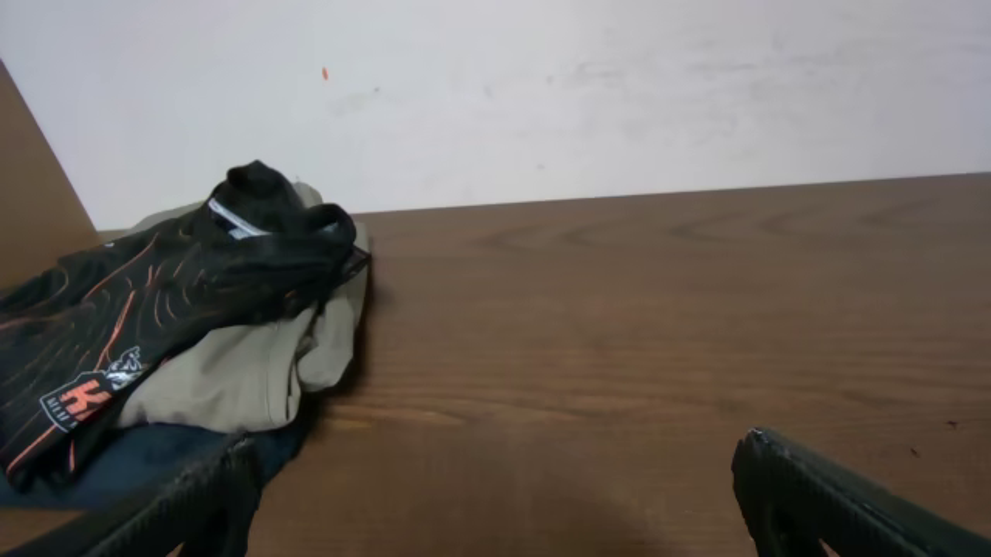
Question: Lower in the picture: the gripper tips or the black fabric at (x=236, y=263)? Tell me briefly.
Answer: The gripper tips are lower in the picture.

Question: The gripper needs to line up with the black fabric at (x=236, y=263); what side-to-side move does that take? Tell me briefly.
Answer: Close to 17.6 cm to the left.

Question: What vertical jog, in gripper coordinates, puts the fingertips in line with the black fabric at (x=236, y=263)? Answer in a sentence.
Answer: Go 6.6 cm down.

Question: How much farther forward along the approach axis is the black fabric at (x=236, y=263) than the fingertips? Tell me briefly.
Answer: 23.4 cm more.

